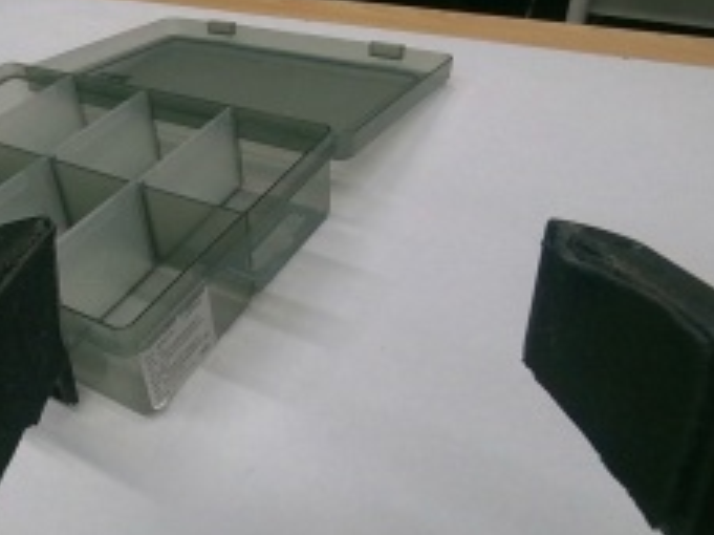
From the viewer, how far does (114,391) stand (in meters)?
0.211

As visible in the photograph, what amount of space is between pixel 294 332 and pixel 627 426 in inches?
6.46

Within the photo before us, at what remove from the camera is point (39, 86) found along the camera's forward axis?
0.337 meters

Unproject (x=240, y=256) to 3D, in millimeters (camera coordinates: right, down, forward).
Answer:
(-38, -4, 221)

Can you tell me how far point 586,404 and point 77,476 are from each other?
0.157 meters

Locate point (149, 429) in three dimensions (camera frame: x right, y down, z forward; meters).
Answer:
(-0.066, 0.051, 0.210)

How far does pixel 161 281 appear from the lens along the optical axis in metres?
0.260

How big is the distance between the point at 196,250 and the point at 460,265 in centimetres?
10.2

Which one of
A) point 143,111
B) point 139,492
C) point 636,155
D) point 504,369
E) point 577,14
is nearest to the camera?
point 139,492

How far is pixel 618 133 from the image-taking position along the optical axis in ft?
1.159

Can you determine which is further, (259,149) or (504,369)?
(259,149)

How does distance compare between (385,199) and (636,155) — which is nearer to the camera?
(385,199)

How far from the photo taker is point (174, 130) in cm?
31.0

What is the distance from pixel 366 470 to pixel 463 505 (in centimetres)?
2.8

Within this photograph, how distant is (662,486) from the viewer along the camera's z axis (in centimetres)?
8.5

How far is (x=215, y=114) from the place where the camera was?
0.963 ft

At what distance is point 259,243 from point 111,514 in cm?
9.6

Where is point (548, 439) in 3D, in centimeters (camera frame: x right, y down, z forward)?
(5.5, 5.0, 21.5)

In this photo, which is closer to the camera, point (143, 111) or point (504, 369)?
point (504, 369)

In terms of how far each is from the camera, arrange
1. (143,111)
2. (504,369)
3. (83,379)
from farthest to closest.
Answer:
(143,111) → (504,369) → (83,379)

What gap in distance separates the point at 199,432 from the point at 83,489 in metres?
0.038

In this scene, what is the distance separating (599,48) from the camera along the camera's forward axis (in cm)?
46.7

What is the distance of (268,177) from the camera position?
308mm
